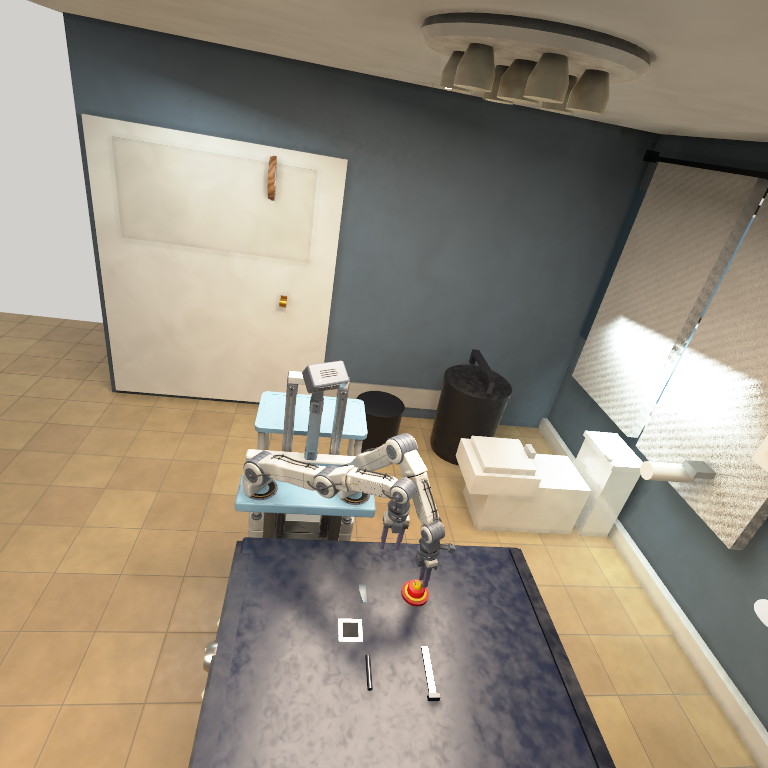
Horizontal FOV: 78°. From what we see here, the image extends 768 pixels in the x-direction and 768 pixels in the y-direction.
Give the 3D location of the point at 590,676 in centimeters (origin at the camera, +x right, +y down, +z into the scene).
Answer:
(110.3, 156.2, 254.1)

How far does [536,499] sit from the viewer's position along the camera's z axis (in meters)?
3.252

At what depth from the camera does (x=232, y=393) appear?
4129mm

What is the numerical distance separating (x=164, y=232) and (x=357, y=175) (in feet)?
4.730

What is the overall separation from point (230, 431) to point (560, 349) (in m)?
2.947

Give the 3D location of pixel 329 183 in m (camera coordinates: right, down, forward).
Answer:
(-0.386, -1.419, 3.366)

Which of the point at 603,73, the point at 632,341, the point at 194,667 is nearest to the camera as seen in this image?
the point at 603,73

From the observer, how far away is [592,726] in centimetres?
141.5

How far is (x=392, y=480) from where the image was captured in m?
1.504

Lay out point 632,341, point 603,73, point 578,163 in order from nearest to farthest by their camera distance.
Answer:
point 603,73, point 632,341, point 578,163

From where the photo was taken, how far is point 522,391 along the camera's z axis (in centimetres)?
446.8

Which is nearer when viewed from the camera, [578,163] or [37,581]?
[37,581]

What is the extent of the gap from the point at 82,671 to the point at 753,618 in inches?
129.01

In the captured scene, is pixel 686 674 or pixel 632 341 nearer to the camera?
pixel 686 674

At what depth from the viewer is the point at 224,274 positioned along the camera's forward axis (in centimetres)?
361.1

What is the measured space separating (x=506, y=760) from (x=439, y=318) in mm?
3138

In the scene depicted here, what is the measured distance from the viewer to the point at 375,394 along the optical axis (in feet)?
12.911

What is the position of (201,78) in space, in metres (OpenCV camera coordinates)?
(-1.159, -1.940, 3.022)

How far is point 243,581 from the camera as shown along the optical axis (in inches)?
65.14

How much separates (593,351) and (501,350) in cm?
79.1

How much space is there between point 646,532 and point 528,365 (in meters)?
1.679

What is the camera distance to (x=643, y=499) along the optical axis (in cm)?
328.1

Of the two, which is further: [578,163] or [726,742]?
[578,163]
